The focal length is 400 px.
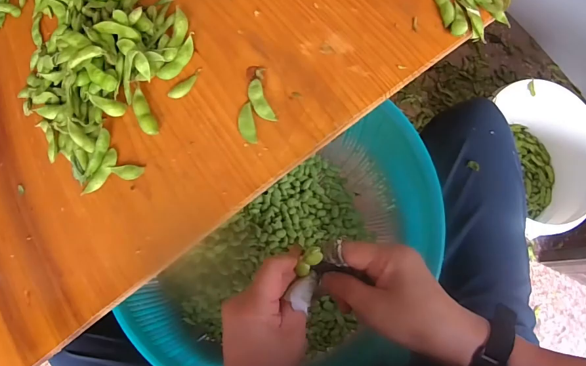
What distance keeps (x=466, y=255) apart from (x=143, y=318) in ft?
1.333

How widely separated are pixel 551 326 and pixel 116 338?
1.151 metres

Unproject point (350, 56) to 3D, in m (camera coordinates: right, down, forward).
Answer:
(0.047, -0.105, 0.322)

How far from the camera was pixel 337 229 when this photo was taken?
1.845ft

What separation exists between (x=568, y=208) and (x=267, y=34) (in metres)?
0.805

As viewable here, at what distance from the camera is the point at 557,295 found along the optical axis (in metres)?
0.989

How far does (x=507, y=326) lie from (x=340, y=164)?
0.369 meters

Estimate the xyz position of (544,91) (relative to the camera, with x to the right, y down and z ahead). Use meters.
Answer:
(0.529, -0.192, 0.718)

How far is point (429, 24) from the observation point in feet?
1.050

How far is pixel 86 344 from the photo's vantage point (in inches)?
17.69

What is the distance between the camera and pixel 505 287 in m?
0.434

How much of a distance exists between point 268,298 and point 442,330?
0.434 feet

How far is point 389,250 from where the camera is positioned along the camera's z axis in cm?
30.2

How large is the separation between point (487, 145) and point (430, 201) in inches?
4.86

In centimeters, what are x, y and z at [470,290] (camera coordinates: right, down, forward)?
(20.8, 13.1, 43.5)

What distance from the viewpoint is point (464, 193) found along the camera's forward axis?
1.507 ft

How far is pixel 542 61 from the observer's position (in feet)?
3.794

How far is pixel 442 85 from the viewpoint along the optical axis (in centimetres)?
114.8
